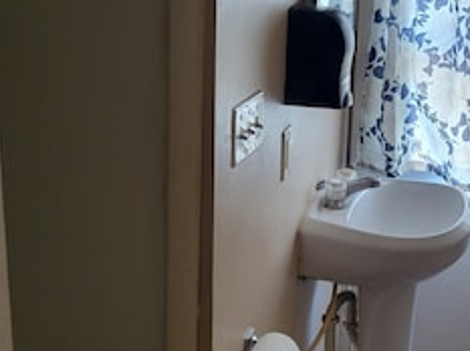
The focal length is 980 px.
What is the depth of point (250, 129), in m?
1.927
